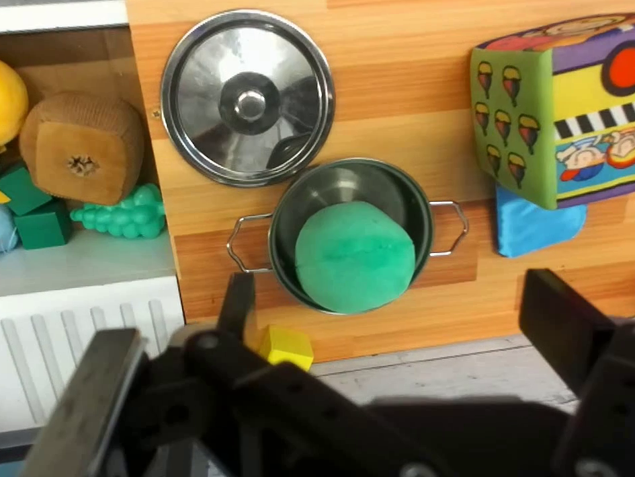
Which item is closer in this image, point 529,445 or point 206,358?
point 529,445

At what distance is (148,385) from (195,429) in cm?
1.4

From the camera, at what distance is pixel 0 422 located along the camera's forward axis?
0.34 m

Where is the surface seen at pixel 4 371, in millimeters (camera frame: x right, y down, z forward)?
(-206, 88, 322)

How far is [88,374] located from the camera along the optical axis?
100mm

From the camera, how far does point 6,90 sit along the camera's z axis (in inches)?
12.15

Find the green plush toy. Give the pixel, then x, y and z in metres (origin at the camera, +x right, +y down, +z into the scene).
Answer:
[354, 257], at (0.019, 0.010, 0.260)

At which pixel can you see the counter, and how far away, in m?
[401,131], 0.305 m

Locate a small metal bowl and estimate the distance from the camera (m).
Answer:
[346, 184], 0.303 m

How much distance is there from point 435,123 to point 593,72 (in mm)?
97

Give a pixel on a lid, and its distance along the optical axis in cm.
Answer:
[250,97], 28.2 cm

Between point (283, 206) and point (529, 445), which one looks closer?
point (529, 445)

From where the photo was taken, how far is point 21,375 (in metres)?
0.33

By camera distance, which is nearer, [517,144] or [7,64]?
[517,144]

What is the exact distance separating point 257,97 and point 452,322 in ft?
0.69

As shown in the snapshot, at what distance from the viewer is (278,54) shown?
10.83 inches

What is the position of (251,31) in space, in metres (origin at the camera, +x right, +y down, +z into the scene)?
(-0.036, -0.113, 0.270)

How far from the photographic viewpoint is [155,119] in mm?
282

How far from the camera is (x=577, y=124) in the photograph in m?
0.23

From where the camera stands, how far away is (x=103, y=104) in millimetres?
326

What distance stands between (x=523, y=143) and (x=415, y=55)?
85 millimetres
